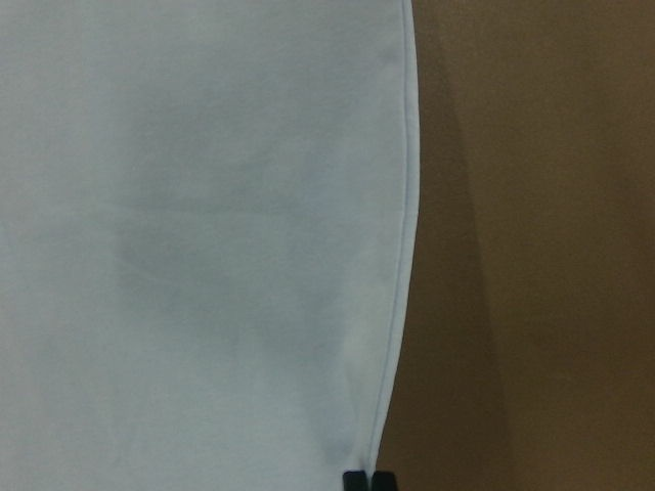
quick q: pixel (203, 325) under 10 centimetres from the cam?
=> no
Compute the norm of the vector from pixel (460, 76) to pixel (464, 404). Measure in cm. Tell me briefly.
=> A string stretched from pixel (460, 76) to pixel (464, 404) would measure 13.1 centimetres.
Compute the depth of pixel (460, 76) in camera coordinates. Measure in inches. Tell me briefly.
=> Relative to the camera, pixel (460, 76) sits at a depth of 7.6 inches.
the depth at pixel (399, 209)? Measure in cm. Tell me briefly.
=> Pixel (399, 209) lies at roughly 19.2 centimetres from the camera.
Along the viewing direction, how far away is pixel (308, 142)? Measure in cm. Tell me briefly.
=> Pixel (308, 142) lies at roughly 19.7 centimetres from the camera.
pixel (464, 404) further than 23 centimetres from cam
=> no
